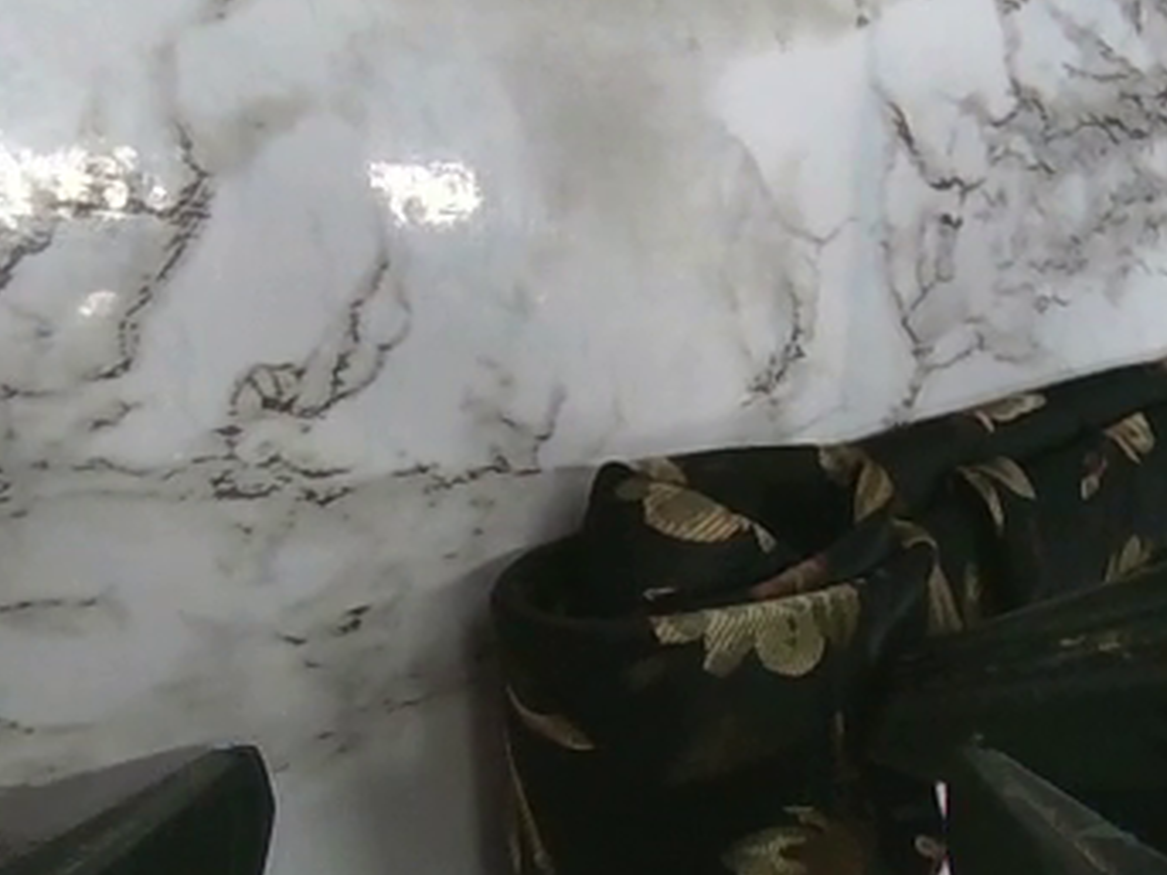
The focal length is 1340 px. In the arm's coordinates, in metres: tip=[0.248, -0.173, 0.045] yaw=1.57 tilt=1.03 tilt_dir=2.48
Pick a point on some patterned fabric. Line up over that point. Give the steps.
Patterned fabric: pixel (722, 866)
Spot straight below the gripper: (543, 766)
Gap right in the picture ≈ 0.018 m
Gap up in the picture ≈ -0.014 m
Picture right, in the arm's axes = (cos(yaw), sin(yaw)) = (cos(1.57), sin(1.57)) = (0.001, 1.000)
Picture up, in the arm's axes = (-sin(yaw), cos(yaw)) = (-1.000, 0.001)
Move = gap right × picture right + gap up × picture up = 0.018 × (0.001, 1.000) + (-0.014) × (-1.000, 0.001) = (0.014, 0.018) m
New position = tip + move = (0.248, -0.173) + (0.014, 0.018) = (0.262, -0.155) m
Length of the move = √(0.014² + 0.018²) = 0.023 m
Already lined up (within 0.02 m)? 0.023 ≥ 0.02, so no
